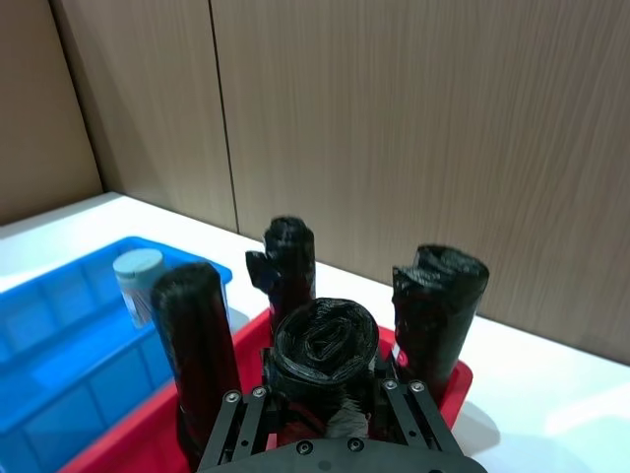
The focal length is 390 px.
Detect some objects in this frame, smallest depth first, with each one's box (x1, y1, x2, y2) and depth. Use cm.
- red plastic basket: [61, 311, 472, 473], 25.6 cm
- blue plastic basket: [0, 237, 205, 473], 39.4 cm

